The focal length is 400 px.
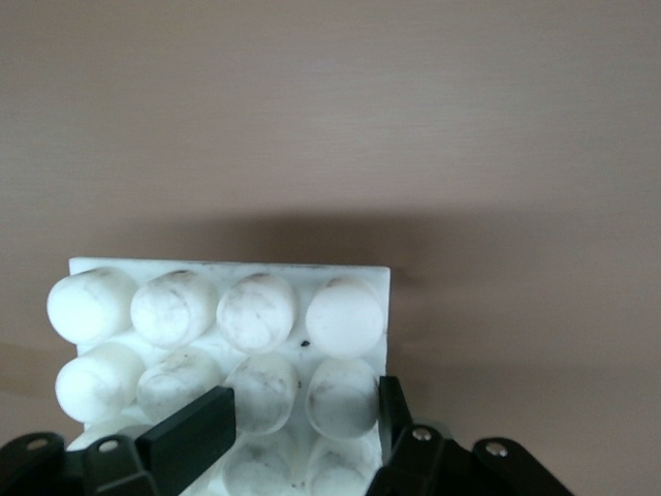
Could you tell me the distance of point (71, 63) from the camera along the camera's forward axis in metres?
0.150

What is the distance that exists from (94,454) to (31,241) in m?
0.101

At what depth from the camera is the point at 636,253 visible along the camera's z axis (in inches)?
5.63

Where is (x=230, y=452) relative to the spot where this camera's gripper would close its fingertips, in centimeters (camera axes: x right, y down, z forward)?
(-2.7, 1.6, -1.6)

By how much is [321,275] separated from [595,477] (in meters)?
0.134

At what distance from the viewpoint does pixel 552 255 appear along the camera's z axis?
14.5 centimetres

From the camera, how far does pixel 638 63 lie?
0.134 meters

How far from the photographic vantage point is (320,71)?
0.469 feet

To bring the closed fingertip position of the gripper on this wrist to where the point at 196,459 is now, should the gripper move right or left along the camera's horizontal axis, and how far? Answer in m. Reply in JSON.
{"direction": "left", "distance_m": 0.031}

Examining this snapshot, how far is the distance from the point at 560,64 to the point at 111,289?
7.02 inches

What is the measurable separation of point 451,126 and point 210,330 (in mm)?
118

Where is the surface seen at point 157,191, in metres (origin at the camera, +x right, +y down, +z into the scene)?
(-0.068, -0.022, 0.154)

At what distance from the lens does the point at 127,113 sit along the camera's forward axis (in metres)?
0.151

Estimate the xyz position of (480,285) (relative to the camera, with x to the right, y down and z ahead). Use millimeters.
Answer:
(55, 13, 149)

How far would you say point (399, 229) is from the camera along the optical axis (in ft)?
0.489

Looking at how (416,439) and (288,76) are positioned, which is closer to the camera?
(416,439)

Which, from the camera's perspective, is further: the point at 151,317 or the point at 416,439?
the point at 151,317

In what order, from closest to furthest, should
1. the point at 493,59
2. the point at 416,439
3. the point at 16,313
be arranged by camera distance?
the point at 416,439
the point at 493,59
the point at 16,313

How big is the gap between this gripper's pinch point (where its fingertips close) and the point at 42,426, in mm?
117

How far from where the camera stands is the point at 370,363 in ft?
0.487

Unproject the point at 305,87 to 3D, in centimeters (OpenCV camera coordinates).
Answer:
(-1.0, -5.9, 14.4)

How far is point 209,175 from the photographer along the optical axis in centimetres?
15.2

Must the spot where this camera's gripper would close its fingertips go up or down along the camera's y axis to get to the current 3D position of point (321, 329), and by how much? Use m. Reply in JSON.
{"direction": "up", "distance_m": 0.033}

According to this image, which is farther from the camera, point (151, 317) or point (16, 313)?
point (16, 313)

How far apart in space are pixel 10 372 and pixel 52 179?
8.6cm

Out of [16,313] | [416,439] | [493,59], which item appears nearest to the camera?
[416,439]

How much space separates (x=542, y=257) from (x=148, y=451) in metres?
0.142
